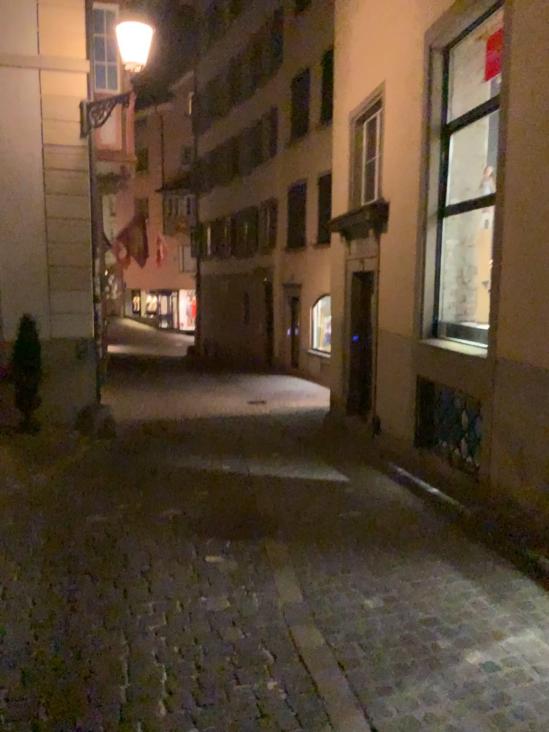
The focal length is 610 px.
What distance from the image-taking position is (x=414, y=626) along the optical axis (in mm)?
3160

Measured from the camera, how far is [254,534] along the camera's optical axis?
4578 millimetres

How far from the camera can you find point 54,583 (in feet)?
11.8

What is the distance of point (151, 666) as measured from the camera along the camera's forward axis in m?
2.78

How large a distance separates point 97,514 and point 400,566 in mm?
2450

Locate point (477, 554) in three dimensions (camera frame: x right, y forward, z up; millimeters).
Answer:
(1372, 4094, -1322)

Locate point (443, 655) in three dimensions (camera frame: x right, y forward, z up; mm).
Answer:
(806, 2891, -1409)

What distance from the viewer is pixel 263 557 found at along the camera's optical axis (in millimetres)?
4121

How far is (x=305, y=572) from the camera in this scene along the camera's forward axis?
3865 mm

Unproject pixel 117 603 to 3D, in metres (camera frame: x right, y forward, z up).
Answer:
(-0.86, 3.37, -1.36)

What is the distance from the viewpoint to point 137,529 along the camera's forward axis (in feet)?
15.2

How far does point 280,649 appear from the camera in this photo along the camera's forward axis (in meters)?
2.98

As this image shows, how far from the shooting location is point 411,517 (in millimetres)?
4859

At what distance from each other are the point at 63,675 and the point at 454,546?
270cm
